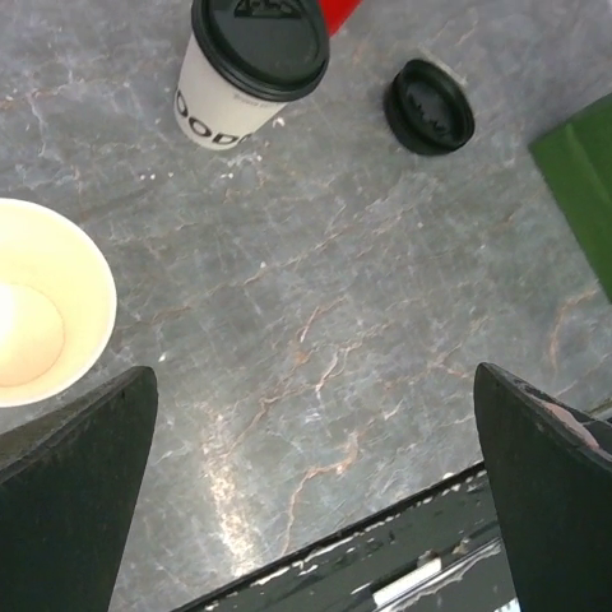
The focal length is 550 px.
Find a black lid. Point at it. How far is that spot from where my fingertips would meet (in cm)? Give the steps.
Where the fingertips would meet: pixel (312, 376), depth ≈ 14.9 cm
Black lid: pixel (264, 38), depth ≈ 32.7 cm
Forward = object depth − fingertip depth = 32.7 − 14.9 = 17.8 cm
Right of the fingertips ≈ -3.1 cm
Down from the fingertips ≈ -17.9 cm
Distance = √(forward² + right² + down²) = √(17.8² + (-3.1)² + (-17.9)²) = 25.4 cm
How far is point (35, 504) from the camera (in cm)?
8.5
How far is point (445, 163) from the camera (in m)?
0.55
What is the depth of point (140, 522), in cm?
35.4
